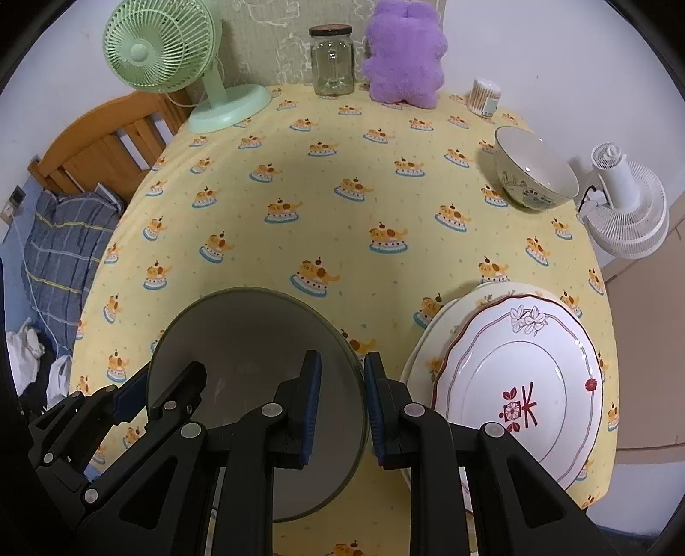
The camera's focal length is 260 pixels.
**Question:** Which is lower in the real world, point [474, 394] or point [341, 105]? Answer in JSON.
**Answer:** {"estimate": "point [341, 105]"}

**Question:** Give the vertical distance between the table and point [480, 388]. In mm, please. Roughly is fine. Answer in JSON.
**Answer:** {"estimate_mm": 28}

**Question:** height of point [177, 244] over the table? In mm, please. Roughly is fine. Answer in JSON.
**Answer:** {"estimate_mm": 0}

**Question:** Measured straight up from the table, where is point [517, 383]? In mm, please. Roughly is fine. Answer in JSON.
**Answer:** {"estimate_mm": 26}

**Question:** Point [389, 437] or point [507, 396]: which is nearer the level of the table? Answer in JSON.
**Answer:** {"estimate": "point [507, 396]"}

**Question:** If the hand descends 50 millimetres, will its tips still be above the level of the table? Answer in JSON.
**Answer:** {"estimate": true}

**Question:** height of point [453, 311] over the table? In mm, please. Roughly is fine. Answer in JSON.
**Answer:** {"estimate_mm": 41}

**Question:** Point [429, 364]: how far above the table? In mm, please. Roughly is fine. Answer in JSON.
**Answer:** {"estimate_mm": 43}

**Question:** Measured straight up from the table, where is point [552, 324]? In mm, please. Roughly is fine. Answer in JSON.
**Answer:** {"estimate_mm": 45}

